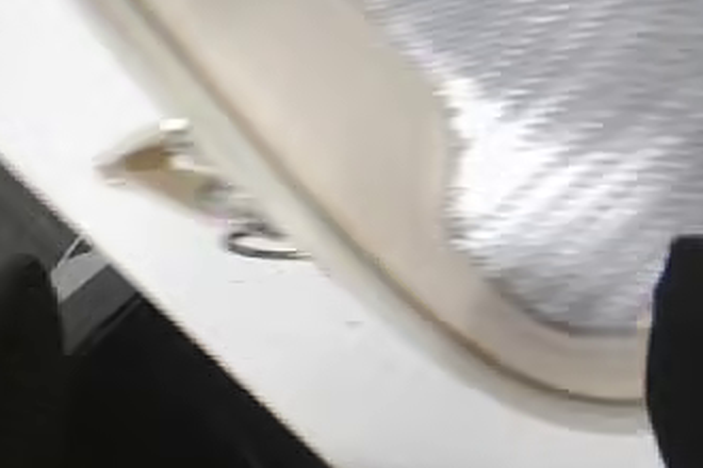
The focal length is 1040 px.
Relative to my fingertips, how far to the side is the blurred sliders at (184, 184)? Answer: Left by 1.9 in
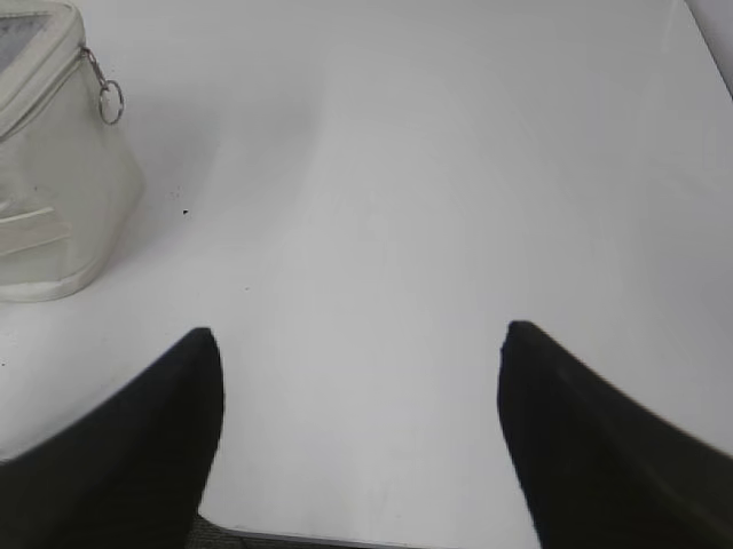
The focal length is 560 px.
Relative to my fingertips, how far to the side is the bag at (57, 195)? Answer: Left by 6.5 in
